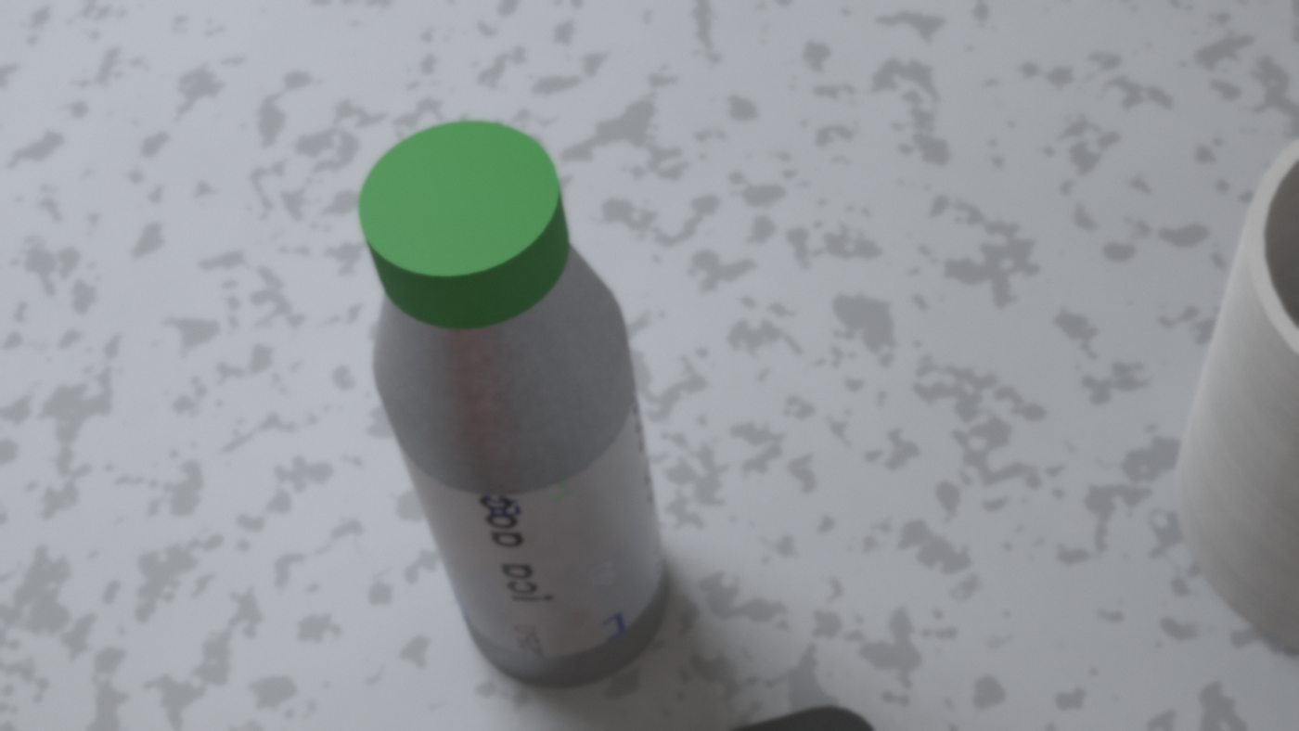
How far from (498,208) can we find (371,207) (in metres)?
0.019

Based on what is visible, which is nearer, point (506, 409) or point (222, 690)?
point (506, 409)

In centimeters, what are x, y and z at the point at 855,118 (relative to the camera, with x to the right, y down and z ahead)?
(5.0, -6.0, 43.4)

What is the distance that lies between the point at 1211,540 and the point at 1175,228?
0.089 meters

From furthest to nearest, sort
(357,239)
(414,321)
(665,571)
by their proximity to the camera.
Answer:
(357,239)
(665,571)
(414,321)

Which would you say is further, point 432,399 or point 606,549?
point 606,549

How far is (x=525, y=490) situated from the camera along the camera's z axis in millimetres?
293

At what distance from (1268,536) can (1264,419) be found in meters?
0.029

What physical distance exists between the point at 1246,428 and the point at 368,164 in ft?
0.729

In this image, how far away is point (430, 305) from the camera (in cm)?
26.3

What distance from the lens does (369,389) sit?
40.1cm

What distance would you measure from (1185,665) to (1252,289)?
8.5 cm

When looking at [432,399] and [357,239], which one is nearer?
[432,399]

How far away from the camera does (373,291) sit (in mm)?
417

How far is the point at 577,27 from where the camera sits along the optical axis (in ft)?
1.511

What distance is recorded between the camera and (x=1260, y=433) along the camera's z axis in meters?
0.311

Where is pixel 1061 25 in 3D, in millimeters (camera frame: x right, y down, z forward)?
(103, -85, 446)

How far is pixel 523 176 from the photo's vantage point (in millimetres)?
265

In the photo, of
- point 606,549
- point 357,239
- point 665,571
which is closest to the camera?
point 606,549

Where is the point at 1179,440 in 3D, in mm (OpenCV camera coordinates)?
(111, 16, 375)

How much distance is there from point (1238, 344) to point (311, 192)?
8.92 inches

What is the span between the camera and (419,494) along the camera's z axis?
311 mm

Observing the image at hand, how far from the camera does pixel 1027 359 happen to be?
0.390 metres
